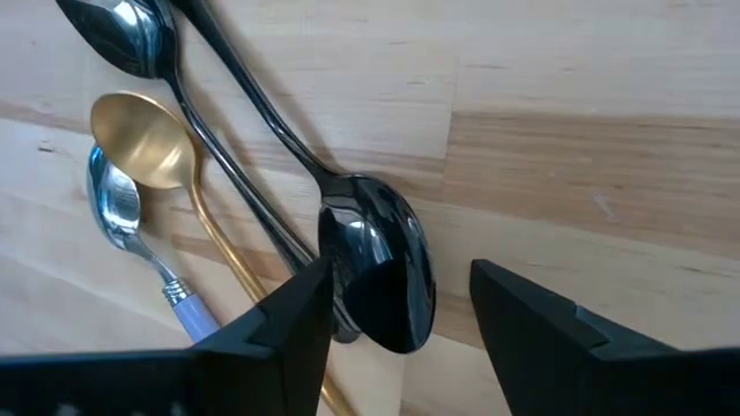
(1) A vertical line starts at the photo's centre and slides sideways. To cross the lavender handle before reaching a side edge, which way should it slide, right or left?
Solution: Left
(2) If a robot misplaced the glossy black spoon near (371, 236) onto the gold spoon near (142, 138)'s location, which direction in the image fixes it, left or right?
Solution: Right
(3) In the camera image, does the gold spoon near (142, 138) fail to be on the gripper's left?
Solution: No
(4) If the arm adds an item to the left end of the row formed by the glossy black spoon near (371, 236) and the lavender handle, which one does it go next to, the lavender handle or the glossy black spoon near (371, 236)?
Solution: The lavender handle
(5) If the camera's view of one object were obstructed by the other after lining them up, which would be getting obstructed, the lavender handle or the glossy black spoon near (371, 236)?
Solution: The lavender handle
(6) If the camera fired its flash, would the lavender handle catch less of that light than the glossy black spoon near (371, 236)?
Solution: Yes
